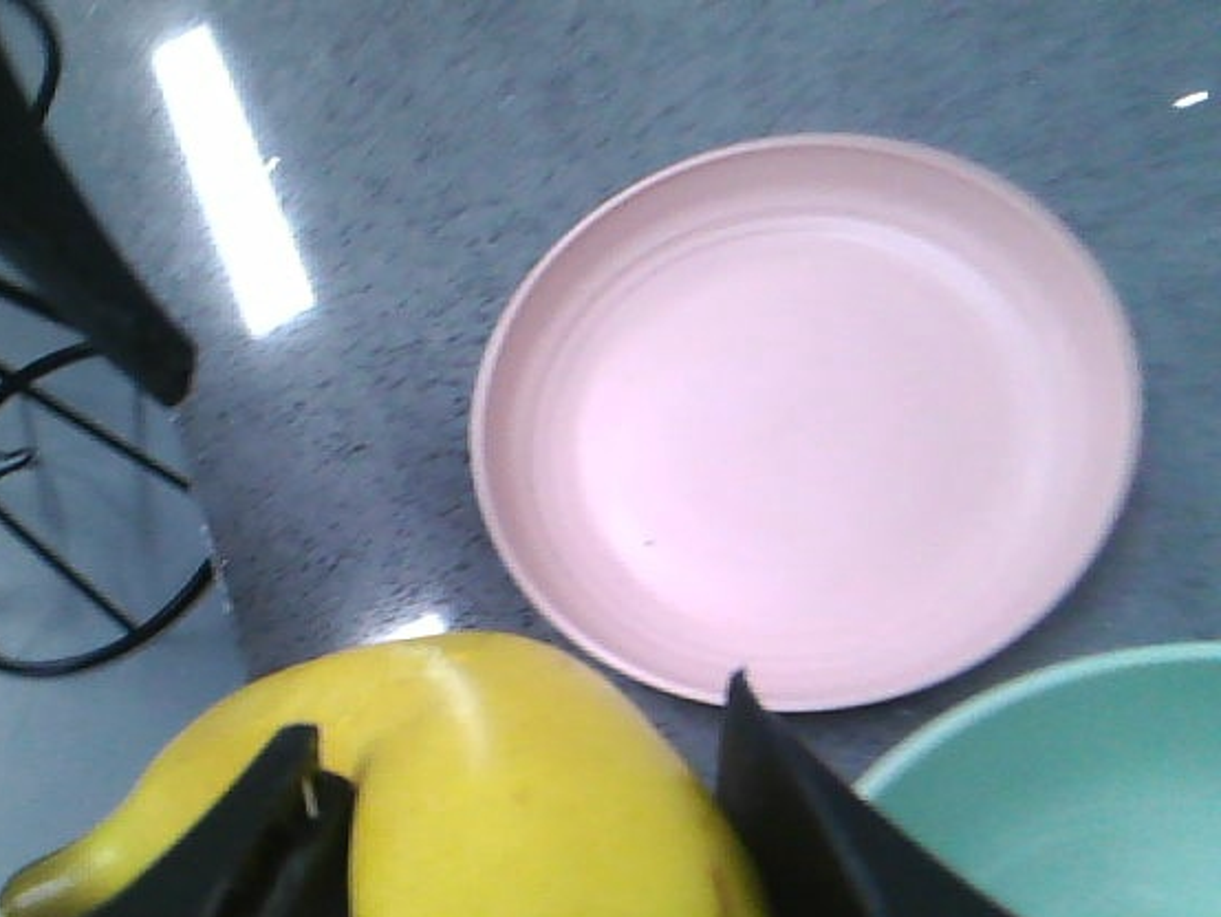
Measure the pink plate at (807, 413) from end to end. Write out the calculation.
Actual span: about 19.4 cm
Opposite edges: (472, 423), (1138, 423)
Span in the image = 1138 - 472 = 666 px
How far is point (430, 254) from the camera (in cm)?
41.9
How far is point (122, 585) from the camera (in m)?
1.42
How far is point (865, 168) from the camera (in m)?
0.37
